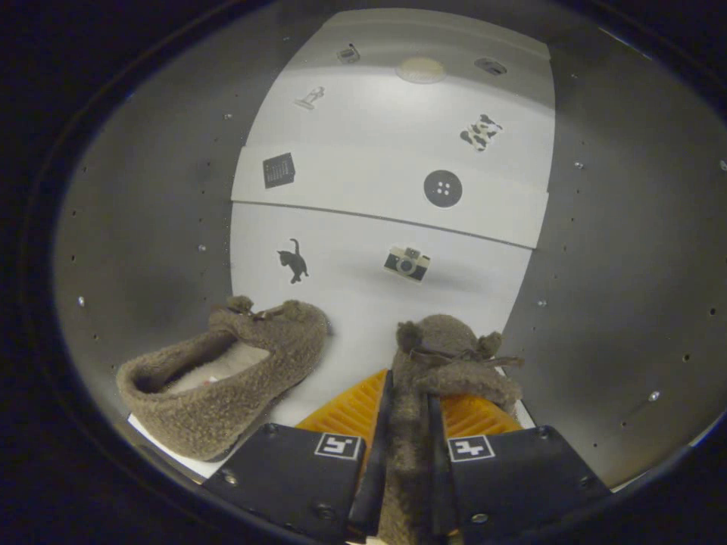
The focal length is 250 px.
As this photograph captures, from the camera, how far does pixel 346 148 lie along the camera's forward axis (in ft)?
0.718

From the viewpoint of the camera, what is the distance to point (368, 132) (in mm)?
211

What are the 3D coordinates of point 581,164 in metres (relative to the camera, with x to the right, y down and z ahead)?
(0.185, -0.117, 0.135)

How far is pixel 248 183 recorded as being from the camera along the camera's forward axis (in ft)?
0.788

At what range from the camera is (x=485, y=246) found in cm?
22.6

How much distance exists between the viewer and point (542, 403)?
138 millimetres

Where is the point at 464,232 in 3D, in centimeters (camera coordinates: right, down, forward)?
(9.7, -4.7, 22.6)

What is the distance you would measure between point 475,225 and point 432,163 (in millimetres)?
83

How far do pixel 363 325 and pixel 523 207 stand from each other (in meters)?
0.228

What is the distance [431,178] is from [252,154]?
0.199 metres

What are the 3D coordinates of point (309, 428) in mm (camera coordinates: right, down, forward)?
(-26, 72, 81)

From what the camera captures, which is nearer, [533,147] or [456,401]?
[456,401]

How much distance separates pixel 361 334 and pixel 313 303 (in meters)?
0.068

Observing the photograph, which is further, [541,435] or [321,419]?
[321,419]

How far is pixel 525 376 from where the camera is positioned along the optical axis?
178 millimetres

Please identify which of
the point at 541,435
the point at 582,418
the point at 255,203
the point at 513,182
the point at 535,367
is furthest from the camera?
the point at 255,203

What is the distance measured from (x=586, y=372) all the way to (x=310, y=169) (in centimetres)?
31.3

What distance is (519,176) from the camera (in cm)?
19.9

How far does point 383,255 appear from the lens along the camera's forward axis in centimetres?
24.5

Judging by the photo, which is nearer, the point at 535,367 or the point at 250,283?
the point at 535,367

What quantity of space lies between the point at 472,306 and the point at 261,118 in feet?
1.147

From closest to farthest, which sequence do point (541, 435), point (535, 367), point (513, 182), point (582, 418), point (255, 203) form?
point (541, 435)
point (582, 418)
point (535, 367)
point (513, 182)
point (255, 203)

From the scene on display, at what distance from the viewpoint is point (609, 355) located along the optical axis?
0.288 ft
